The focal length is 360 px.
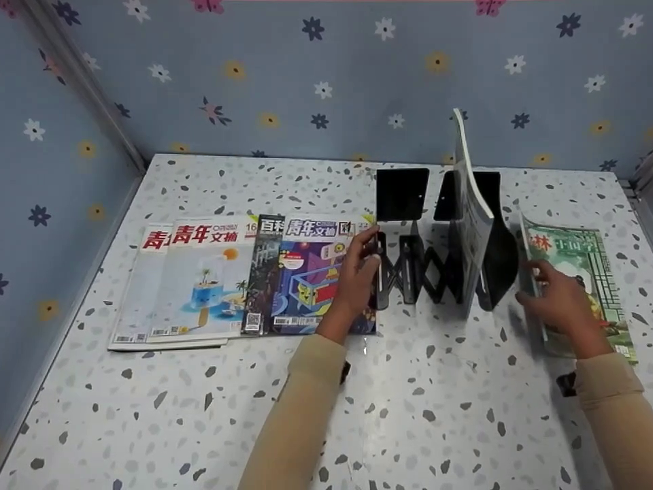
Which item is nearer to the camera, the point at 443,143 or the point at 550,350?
the point at 550,350

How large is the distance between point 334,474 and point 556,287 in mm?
438

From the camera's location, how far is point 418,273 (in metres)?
0.674

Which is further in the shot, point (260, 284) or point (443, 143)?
point (443, 143)

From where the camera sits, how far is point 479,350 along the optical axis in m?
0.586

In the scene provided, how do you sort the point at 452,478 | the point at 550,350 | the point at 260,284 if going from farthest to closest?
the point at 260,284 > the point at 550,350 > the point at 452,478

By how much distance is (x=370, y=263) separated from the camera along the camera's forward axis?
1.689 ft

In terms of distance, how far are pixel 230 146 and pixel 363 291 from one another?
530 mm

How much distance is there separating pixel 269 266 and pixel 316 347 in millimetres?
252

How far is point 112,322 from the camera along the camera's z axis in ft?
2.201

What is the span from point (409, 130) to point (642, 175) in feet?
1.915

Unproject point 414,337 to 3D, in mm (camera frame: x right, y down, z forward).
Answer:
(154, 162, 610)

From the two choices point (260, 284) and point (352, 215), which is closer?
point (260, 284)

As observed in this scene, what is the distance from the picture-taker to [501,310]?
0.622m

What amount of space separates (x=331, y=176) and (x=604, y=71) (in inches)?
22.68

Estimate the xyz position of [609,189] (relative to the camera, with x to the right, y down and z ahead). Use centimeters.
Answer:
(66.0, -13.0, 76.0)

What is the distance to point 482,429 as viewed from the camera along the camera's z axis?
520mm

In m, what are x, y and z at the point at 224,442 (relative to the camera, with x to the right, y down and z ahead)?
(-0.149, 0.292, 0.551)

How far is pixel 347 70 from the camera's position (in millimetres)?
689

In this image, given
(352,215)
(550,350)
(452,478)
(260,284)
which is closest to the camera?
(452,478)

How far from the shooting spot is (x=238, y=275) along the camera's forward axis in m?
0.696

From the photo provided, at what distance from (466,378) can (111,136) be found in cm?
85.6

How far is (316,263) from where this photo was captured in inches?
27.53
